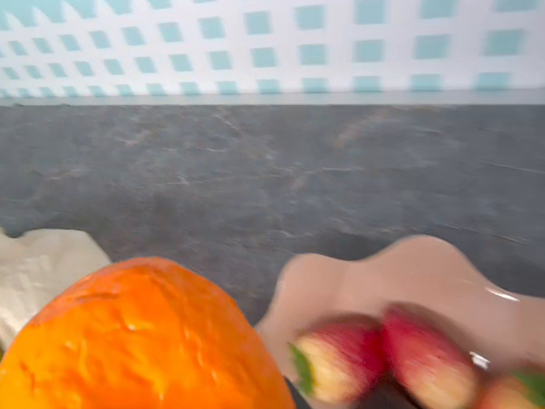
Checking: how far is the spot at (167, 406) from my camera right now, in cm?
6.8 cm
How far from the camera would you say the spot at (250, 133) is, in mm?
541 mm
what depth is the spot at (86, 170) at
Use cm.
54.9 cm
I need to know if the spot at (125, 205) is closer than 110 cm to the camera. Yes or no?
yes
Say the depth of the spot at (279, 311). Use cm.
36.6 cm
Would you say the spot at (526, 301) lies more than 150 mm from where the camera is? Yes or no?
yes
